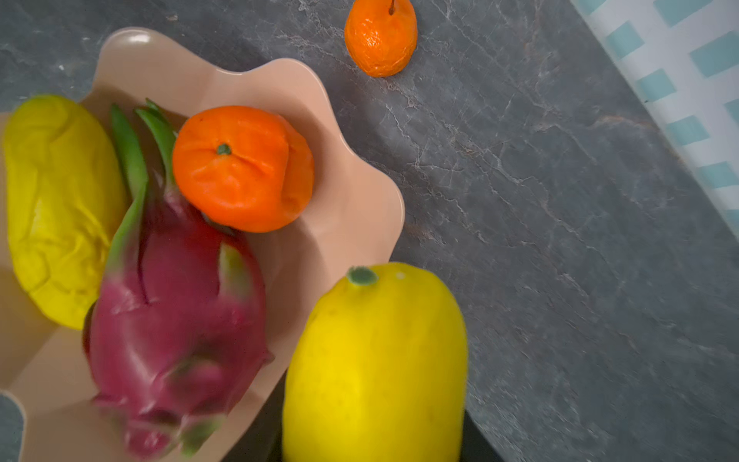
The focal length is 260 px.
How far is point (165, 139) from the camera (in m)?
0.157
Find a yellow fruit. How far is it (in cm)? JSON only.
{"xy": [375, 385], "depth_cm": 4.9}
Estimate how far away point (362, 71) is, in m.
0.235
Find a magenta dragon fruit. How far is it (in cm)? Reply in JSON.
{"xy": [175, 345], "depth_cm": 11.6}
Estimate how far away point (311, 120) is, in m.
0.172
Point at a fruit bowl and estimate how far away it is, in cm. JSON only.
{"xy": [345, 231], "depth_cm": 19.0}
